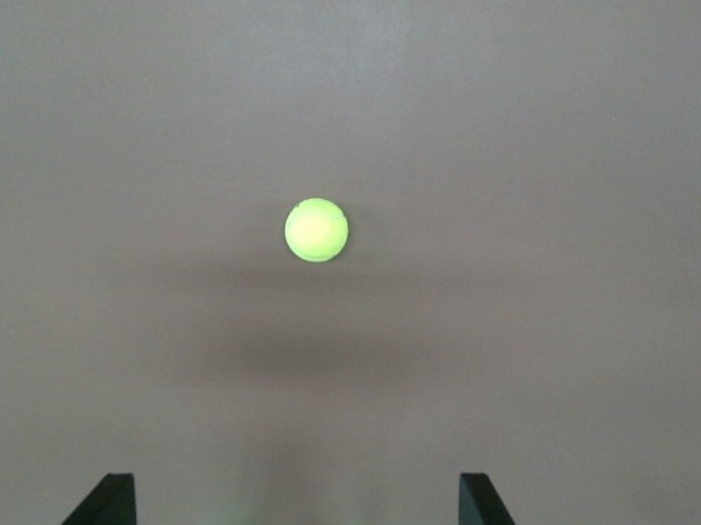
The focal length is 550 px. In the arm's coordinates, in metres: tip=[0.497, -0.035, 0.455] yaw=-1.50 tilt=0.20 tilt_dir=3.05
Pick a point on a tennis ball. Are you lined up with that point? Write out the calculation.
Tennis ball: pixel (318, 224)
Spot straight below the gripper: (335, 221)
Error right in the image: about -0.017 m
Error up in the image: about -0.003 m
Image right, in the arm's axes = (cos(yaw), sin(yaw)) = (cos(-1.50), sin(-1.50)) = (0.071, -0.997)
Image up, in the arm's axes = (-sin(yaw), cos(yaw)) = (0.997, 0.071)
Move = error right * image right + error up * image up = -0.017 * (0.071, -0.997) + (-0.003) * (0.997, 0.071) = (-0.004, 0.017) m
Goal = tip + move = (0.497, -0.035) + (-0.004, 0.017) = (0.493, -0.018) m
Distance to move = sqrt((-0.004)^2 + 0.017^2) = 0.017 m
Lined up (within 0.02 m)? 0.017 < 0.02, so yes
